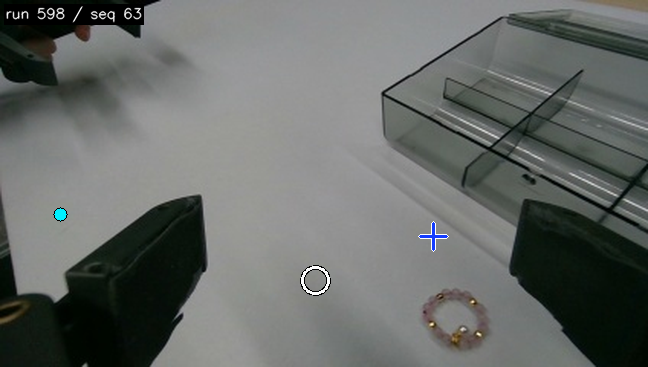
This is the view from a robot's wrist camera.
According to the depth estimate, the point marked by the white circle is 17.3 centimeters from the camera.
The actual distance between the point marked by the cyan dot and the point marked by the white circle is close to 19.7 centimeters.
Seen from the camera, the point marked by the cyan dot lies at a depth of 23.6 centimeters.
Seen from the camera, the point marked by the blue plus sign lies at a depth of 17.8 centimeters.
